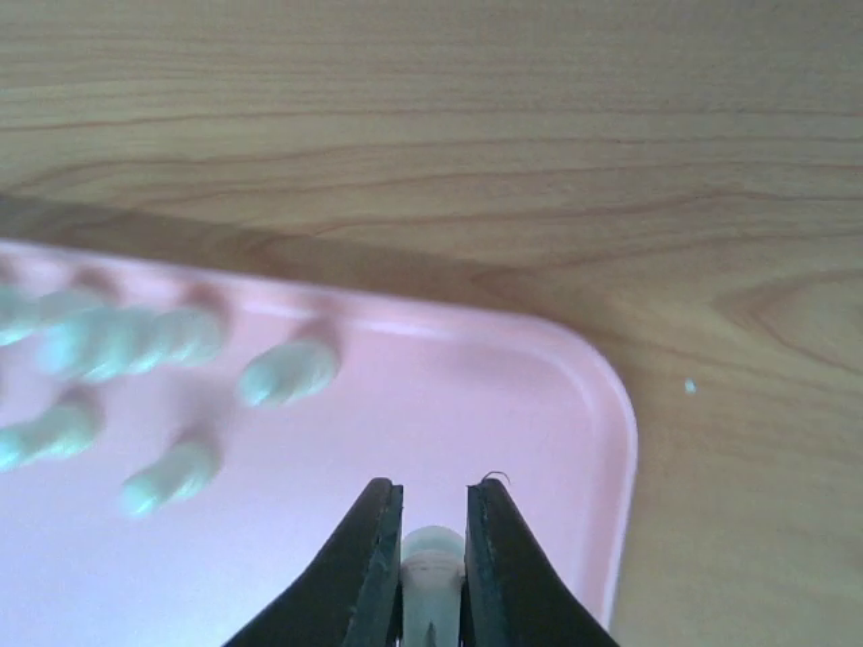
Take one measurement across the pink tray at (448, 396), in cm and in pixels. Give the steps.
Real span ≈ 16.1 cm
Edges: (99, 443), (635, 443)
Span in pixels = 635 - 99 = 536 px
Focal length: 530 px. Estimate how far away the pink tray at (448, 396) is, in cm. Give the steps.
Distance = focal length * real span / span in pixels = 530 * 16.1 / 536 = 15.9 cm
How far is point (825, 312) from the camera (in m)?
0.148
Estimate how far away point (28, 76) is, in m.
0.167
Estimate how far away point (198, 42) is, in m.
0.162
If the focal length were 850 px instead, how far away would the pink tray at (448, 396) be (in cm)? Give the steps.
Distance = focal length * real span / span in pixels = 850 * 16.1 / 536 = 25.5 cm
